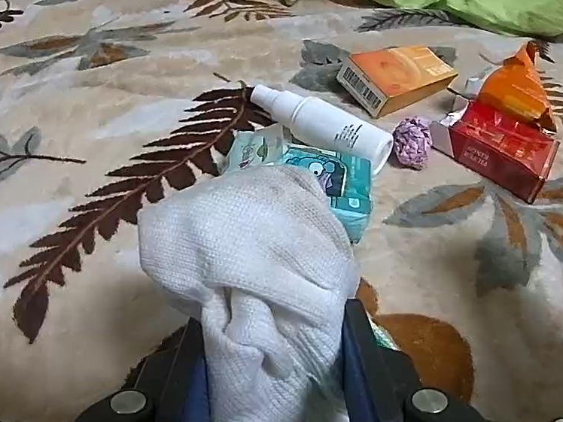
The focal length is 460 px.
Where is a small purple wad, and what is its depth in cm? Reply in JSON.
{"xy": [413, 142], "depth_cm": 28.5}
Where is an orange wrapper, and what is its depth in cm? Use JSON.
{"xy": [515, 88], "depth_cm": 30.5}
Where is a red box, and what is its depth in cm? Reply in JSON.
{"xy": [500, 148], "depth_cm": 28.2}
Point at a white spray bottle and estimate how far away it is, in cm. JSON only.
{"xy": [327, 125], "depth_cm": 27.7}
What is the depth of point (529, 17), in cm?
52.3
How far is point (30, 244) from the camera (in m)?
0.205
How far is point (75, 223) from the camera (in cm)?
22.0
